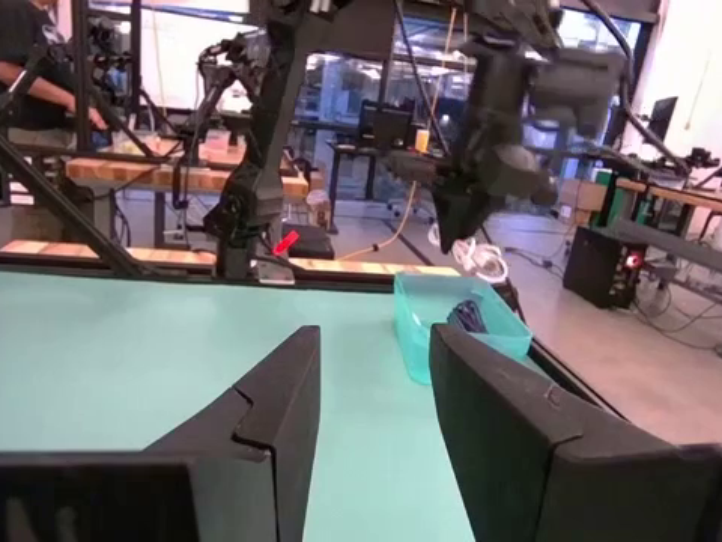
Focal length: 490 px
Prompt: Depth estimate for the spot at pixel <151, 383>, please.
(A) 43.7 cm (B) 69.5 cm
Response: A

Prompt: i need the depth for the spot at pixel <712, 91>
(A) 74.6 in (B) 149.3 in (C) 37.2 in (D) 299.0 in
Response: B

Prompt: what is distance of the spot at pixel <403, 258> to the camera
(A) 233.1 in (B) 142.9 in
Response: B

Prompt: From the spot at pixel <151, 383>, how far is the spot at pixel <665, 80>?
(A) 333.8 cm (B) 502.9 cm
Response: B

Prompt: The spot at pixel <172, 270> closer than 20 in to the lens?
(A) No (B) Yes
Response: A

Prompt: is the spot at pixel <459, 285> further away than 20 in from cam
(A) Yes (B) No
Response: A

